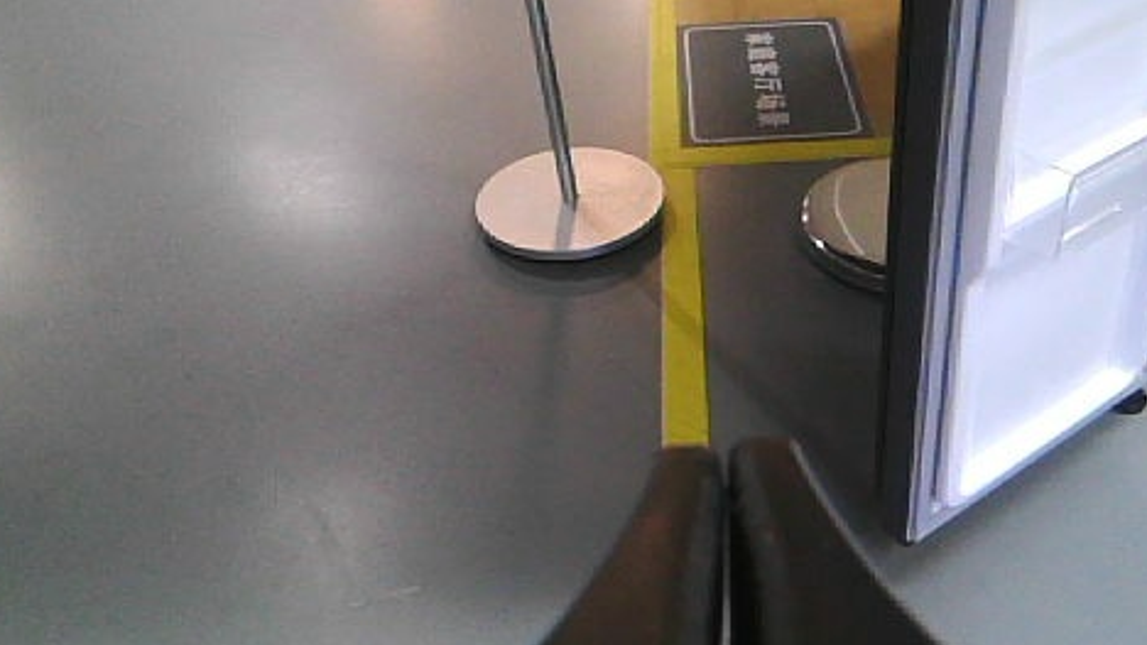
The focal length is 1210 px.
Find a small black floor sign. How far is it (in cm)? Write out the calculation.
Pixel: (763, 82)
Opposite edges: (685, 85), (851, 76)
Apparent size = √((851 − 685)² + (85 − 76)²) = 166 px
Physical size ≈ 28.8 cm
Distance = focal length × physical size ÷ apparent size = 1210 × 28.8 ÷ 166 = 209.9 cm
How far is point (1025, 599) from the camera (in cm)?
118.1
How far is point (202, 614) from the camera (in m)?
1.212
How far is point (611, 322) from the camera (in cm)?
155.9
